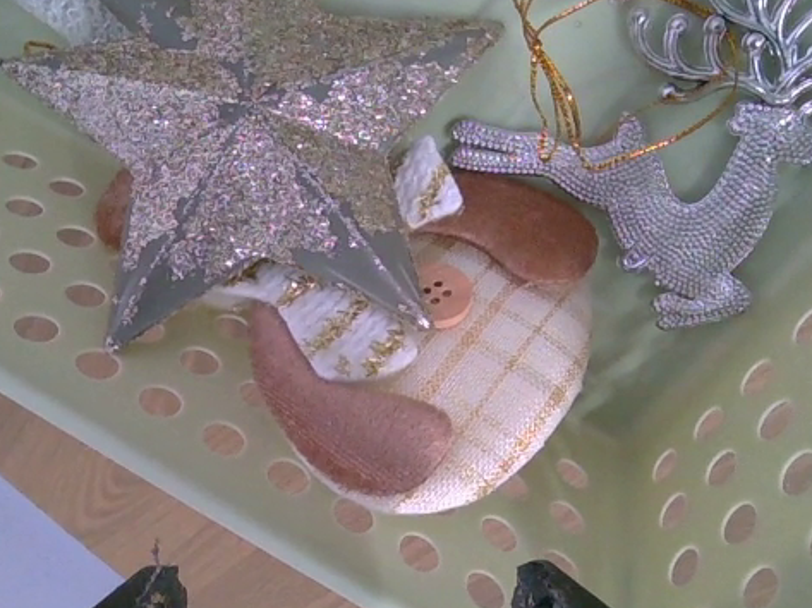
If the robot must leave behind whichever item appears nearer the bottom of the photo, which of the silver glitter star at (254,107) or the ornament at (690,244) does it take? -> the silver glitter star
Suppose the robot wants the silver glitter star at (254,107) to leave its view as fast as possible. Should it rotate the camera right or left? -> right
When the ornament at (690,244) is spotted after the silver glitter star at (254,107) during a straight side-to-side glance across the photo, toward which side, left or right, is the glance moving? -> right
If horizontal pixel positions are counted from the image's right edge, is the ornament at (690,244)'s value smaller or larger than the gripper's? -> smaller
